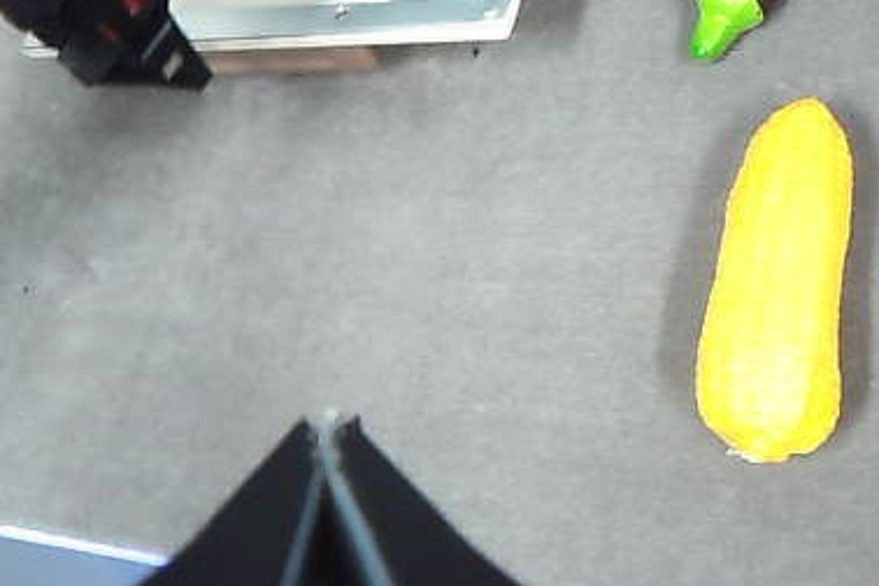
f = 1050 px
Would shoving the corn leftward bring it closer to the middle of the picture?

yes

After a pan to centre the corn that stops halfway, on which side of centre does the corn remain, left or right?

right

